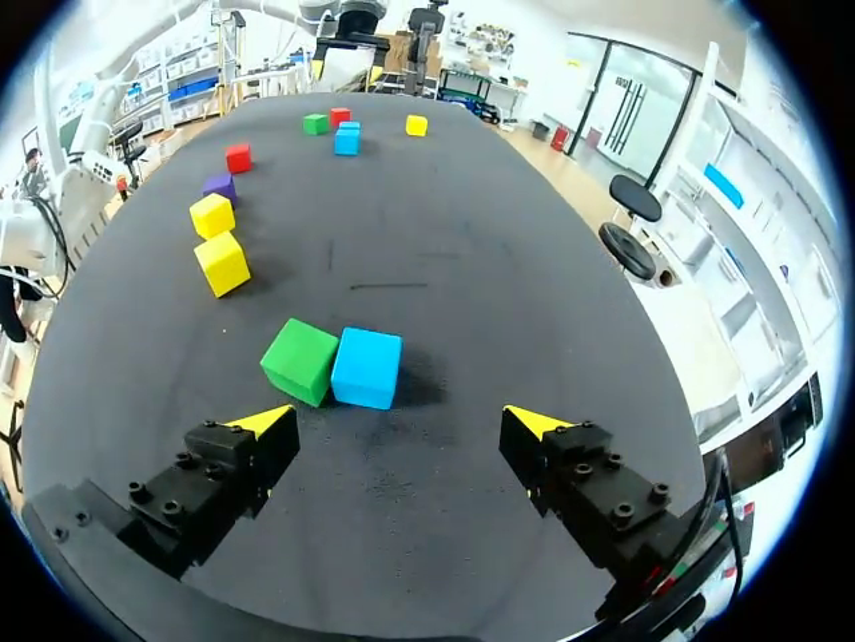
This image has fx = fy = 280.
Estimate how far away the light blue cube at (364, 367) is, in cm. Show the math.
True span ≈ 3.0 cm
Opposite edges: (334, 362), (397, 374)
Apparent span = √((397 − 334)² + (374 − 362)²) = 64 px
Depth = focal length × true span ÷ apparent span = 280 × 3.0 ÷ 64 = 13.1 cm
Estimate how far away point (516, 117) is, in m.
3.56
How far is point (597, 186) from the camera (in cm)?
286.6
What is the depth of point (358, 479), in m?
0.12
